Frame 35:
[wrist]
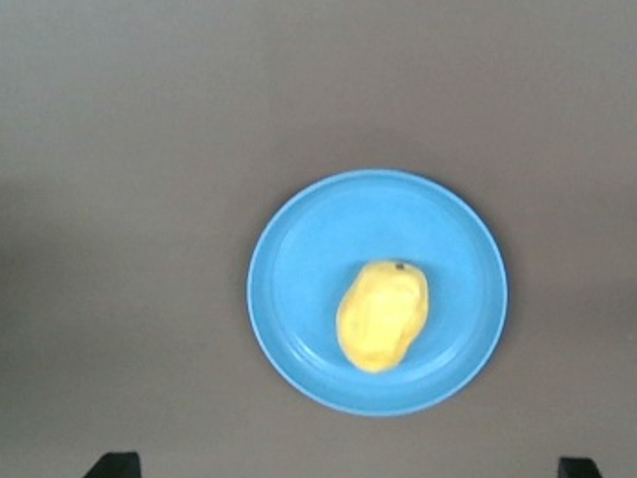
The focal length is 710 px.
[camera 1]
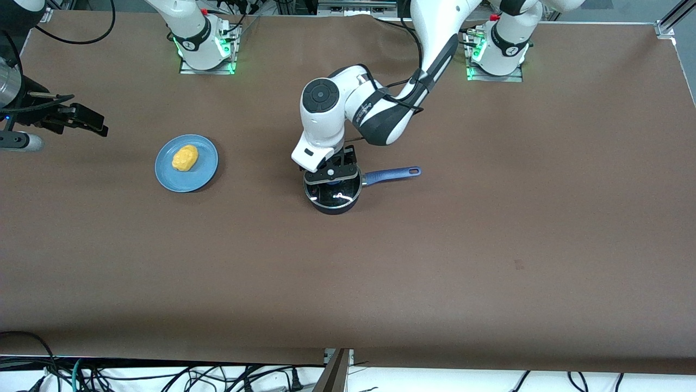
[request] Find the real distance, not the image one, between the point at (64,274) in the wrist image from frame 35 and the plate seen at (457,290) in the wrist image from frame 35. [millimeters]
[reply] distance from the point at (64,274) in the wrist image from frame 35 to the plate seen at (457,290) in the wrist image from frame 35 is roughly 313 mm
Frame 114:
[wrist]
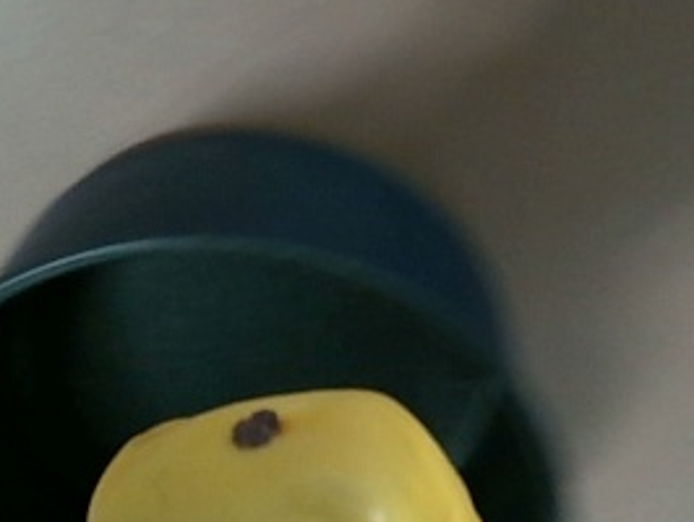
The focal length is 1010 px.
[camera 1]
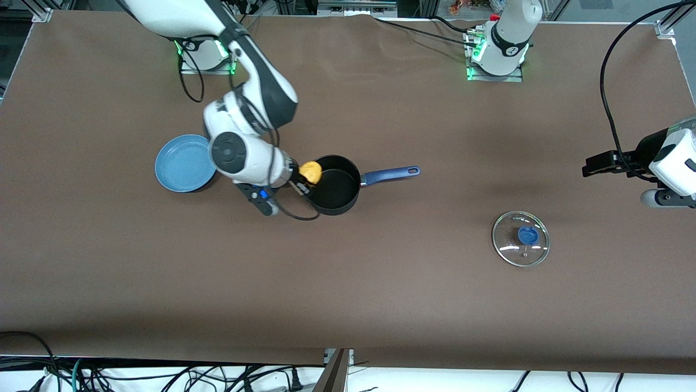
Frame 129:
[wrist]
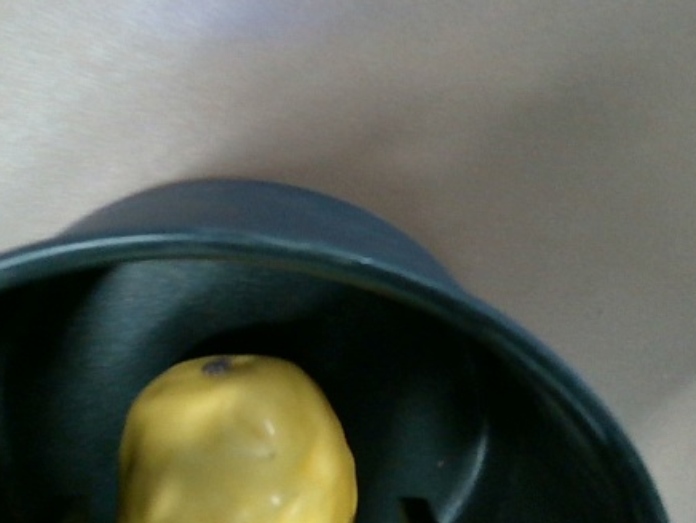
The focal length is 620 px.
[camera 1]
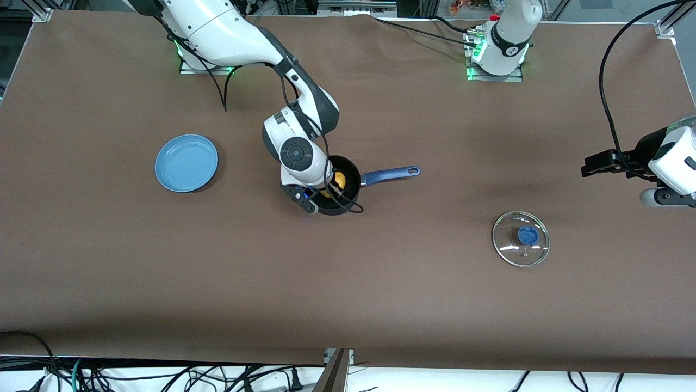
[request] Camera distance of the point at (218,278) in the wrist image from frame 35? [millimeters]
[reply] From where the picture was taken, the point at (218,278) in the wrist image from frame 35 is about 574 mm away.
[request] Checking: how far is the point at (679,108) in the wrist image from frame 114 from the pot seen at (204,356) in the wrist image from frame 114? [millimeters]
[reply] Measured point to point, the point at (679,108) in the wrist image from frame 114 and the pot seen at (204,356) in the wrist image from frame 114 are 158 mm apart.
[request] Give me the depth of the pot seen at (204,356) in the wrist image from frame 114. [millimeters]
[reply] The depth at the pot seen at (204,356) in the wrist image from frame 114 is 314 mm.
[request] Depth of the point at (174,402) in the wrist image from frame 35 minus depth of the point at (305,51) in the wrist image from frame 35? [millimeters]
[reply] Depth-wise, the point at (174,402) in the wrist image from frame 35 exceeds the point at (305,51) in the wrist image from frame 35 by 92 mm.
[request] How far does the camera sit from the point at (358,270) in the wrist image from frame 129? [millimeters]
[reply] The point at (358,270) in the wrist image from frame 129 sits 92 mm from the camera.
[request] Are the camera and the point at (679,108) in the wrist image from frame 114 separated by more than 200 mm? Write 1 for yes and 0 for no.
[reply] 1
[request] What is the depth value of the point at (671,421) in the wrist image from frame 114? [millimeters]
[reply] Along the camera's viewing axis, the point at (671,421) in the wrist image from frame 114 is 317 mm out.
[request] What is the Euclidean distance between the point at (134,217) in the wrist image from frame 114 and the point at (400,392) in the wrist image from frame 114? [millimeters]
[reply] distance from the point at (134,217) in the wrist image from frame 114 to the point at (400,392) in the wrist image from frame 114 is roughly 124 mm
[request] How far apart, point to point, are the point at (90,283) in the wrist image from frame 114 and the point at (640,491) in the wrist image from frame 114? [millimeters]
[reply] In the real scene, the point at (90,283) in the wrist image from frame 114 and the point at (640,491) in the wrist image from frame 114 are separated by 188 mm, point to point.
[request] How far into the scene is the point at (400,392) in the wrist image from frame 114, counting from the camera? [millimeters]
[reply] The estimated depth of the point at (400,392) in the wrist image from frame 114 from the camera is 317 mm.
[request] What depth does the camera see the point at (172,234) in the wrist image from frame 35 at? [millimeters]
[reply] The point at (172,234) in the wrist image from frame 35 is at a depth of 570 mm.
